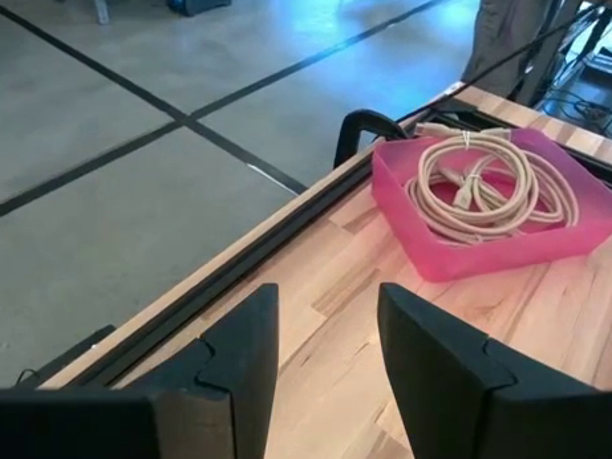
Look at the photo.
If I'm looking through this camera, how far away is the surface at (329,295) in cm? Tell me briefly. That's 45.6cm.
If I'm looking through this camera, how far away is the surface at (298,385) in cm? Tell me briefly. That's 38.3cm.
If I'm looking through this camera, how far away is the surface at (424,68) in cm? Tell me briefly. That's 296.7cm.
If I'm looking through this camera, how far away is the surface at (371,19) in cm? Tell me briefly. That's 352.2cm.
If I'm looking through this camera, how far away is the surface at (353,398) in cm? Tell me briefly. That's 37.9cm.
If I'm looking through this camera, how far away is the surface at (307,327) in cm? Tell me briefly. That's 42.6cm.
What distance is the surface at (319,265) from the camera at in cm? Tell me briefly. The surface at (319,265) sits about 48.3cm away.
